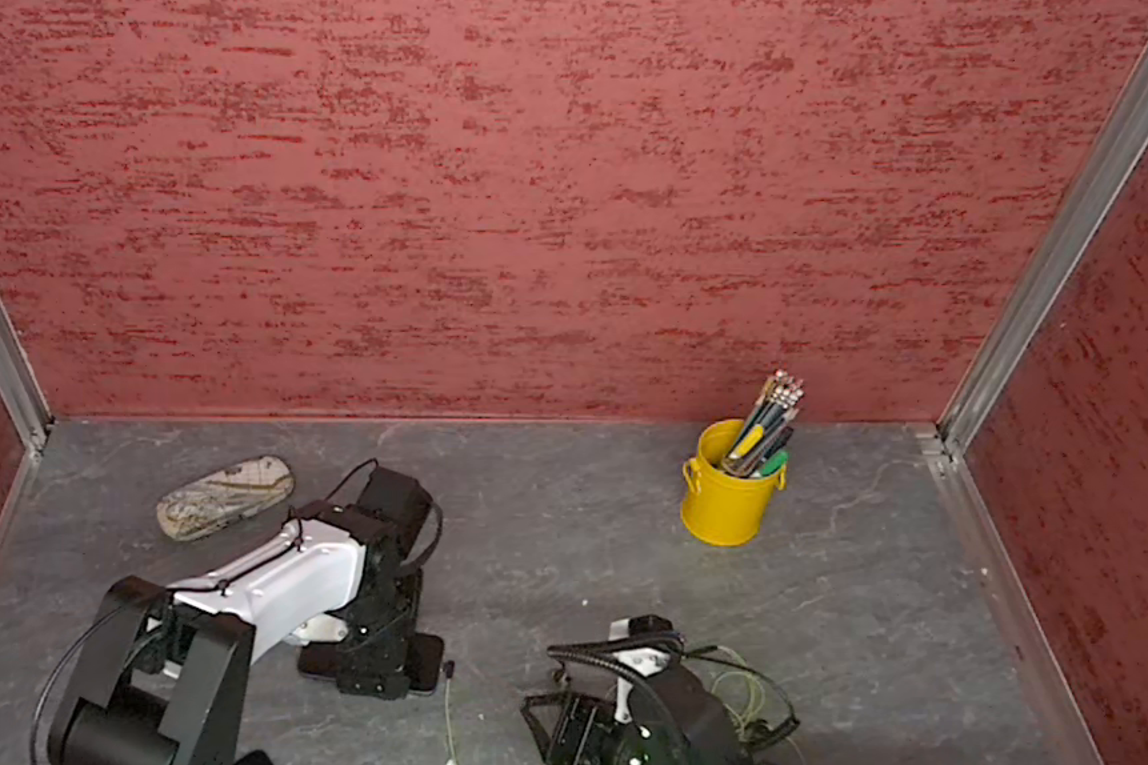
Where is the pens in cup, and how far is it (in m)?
(762, 445), 1.047 m
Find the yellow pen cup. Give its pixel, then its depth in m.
(724, 508), 1.095 m
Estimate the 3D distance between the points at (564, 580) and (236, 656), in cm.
59.5
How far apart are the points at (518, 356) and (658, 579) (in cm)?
32.0
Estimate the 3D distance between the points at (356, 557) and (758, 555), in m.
0.578
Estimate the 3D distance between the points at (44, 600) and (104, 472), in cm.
19.4
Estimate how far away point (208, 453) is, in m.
1.211
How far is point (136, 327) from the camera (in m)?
1.156
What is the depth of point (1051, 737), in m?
1.012
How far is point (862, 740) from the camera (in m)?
0.971
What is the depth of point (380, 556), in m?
0.766
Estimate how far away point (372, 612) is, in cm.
84.7
